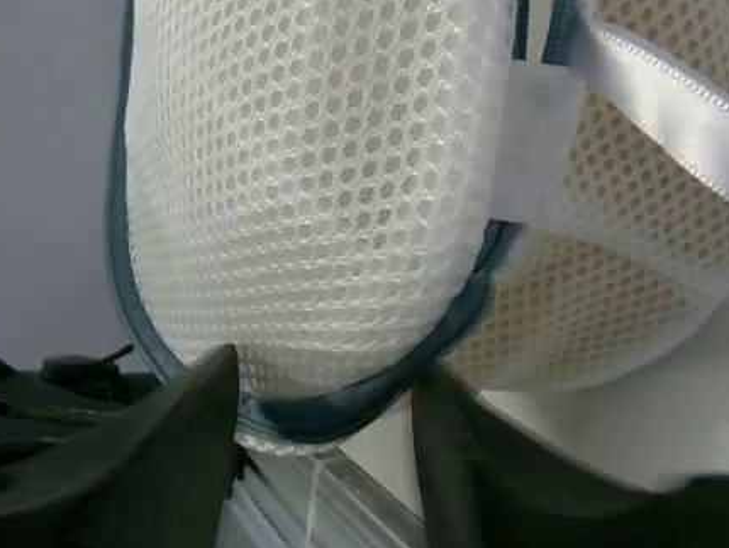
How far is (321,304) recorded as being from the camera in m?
0.125

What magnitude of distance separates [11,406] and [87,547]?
0.151m

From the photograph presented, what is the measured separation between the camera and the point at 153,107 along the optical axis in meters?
0.152

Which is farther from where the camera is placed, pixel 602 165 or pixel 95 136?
pixel 95 136

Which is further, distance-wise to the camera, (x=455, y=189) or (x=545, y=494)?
(x=455, y=189)

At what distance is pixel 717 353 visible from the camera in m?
0.189

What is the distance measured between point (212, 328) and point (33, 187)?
0.667 m

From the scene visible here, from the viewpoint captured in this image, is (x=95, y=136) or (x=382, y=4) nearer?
(x=382, y=4)

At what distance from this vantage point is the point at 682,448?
198 mm

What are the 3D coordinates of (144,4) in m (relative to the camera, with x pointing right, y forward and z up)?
(-0.049, 0.148, 0.060)

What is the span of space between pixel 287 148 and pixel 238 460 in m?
0.407

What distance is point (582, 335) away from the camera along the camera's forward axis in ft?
0.545

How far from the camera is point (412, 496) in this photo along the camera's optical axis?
0.308 meters

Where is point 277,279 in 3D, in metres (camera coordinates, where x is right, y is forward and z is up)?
(-0.017, 0.130, -0.001)

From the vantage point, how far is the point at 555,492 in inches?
2.80

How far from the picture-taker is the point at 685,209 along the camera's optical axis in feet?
0.466

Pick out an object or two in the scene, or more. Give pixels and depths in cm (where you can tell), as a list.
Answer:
- round white mesh laundry bag (317,131)
- bra (672,285): 15.8 cm

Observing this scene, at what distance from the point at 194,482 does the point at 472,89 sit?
0.077 metres
